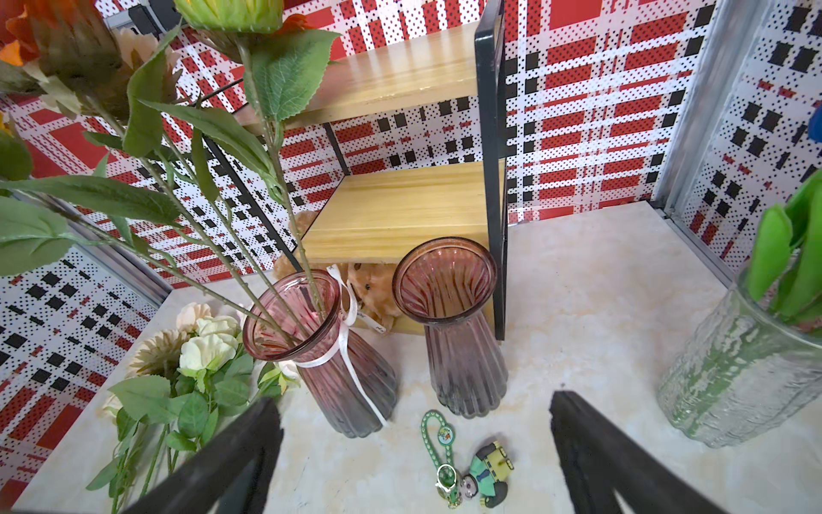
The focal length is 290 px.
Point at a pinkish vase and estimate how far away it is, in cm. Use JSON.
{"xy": [446, 273], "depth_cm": 30.4}
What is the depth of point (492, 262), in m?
0.261
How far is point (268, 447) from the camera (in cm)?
9.1
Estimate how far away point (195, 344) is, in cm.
48.9
